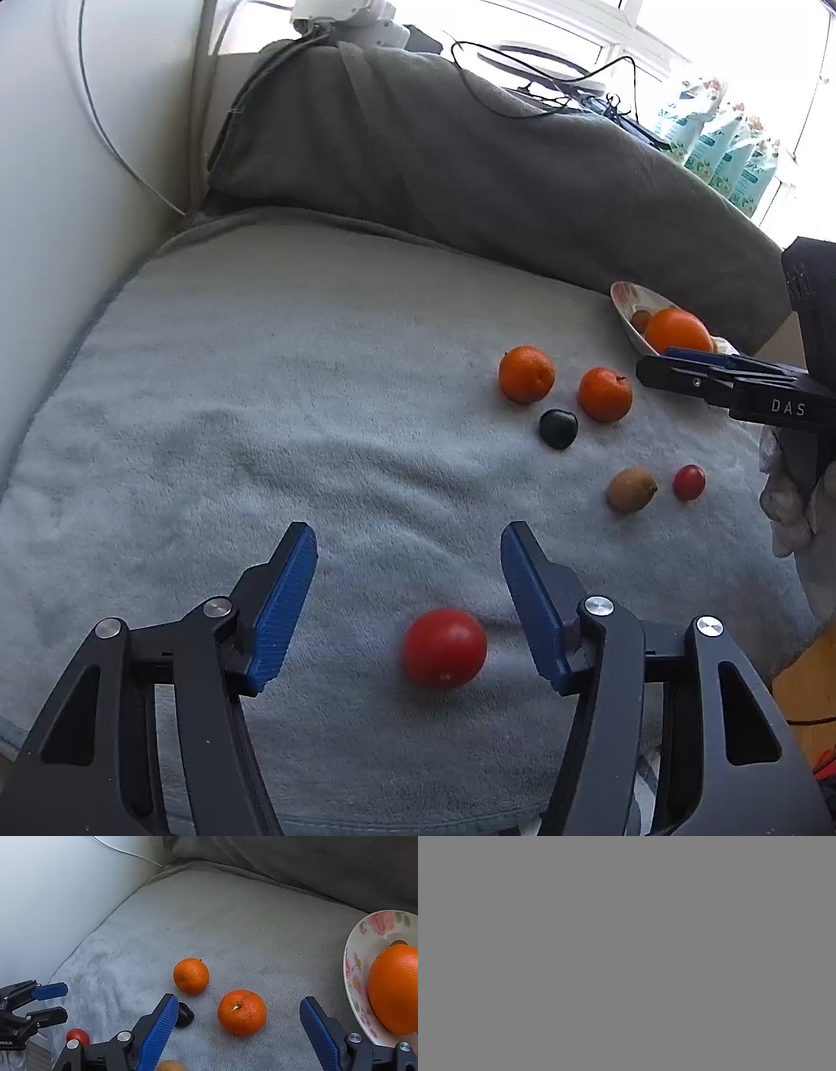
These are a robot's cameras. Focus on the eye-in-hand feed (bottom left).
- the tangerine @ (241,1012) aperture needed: 1.6 inches
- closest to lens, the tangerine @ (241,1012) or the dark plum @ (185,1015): the tangerine
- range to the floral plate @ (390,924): 6.7 inches
